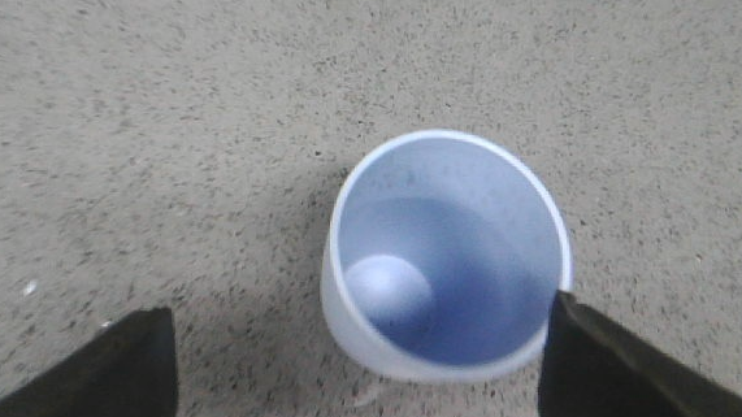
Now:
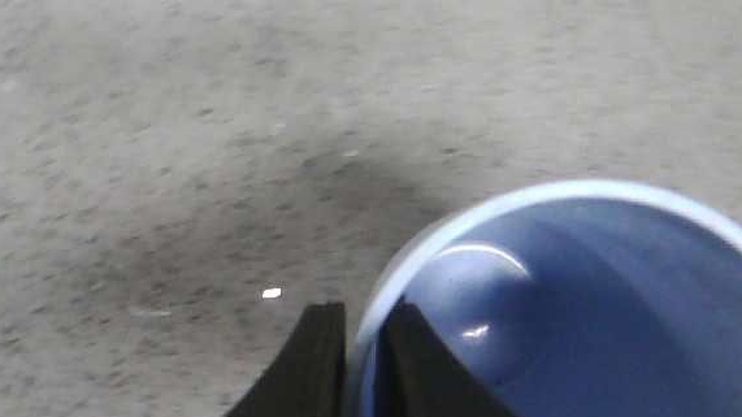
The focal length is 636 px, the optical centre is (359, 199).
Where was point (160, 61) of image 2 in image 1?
[292, 119]
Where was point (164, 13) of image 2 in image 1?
[296, 88]
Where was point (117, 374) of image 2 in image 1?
[249, 329]
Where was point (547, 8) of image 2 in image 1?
[568, 98]
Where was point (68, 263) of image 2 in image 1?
[221, 247]
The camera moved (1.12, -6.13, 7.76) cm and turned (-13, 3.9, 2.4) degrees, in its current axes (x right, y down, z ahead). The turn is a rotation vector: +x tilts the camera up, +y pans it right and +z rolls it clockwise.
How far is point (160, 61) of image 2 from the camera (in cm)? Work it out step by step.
In image 1: (292, 119)
Lens distortion: small
Corrected for the turn = (292, 119) rotated by (13, -3.9, -2.4) degrees = (236, -32)
Disparity in y = -32 - 61 = -93 px
Pixels from centre = -32 - 199 = -231 px
Depth = (focal length * move down - pixels from centre * move ahead) / disparity = (636 * (-6.13) - (-231) * 7.76) / (-93) = (-3898.68 - (-1792.56)) / (-93) = -2106.12 / (-93) = 22.6 cm
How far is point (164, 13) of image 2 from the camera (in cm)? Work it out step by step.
In image 1: (296, 88)
Lens distortion: small
Corrected for the turn = (296, 88) rotated by (13, -3.9, -2.4) degrees = (238, -68)
Disparity in y = -68 - 13 = -81 px
Pixels from centre = -68 - 199 = -267 px
Depth = (focal length * move down - pixels from centre * move ahead) / disparity = (636 * (-6.13) - (-267) * 7.76) / (-81) = (-3898.68 - (-2071.92)) / (-81) = -1826.76 / (-81) = 22.6 cm
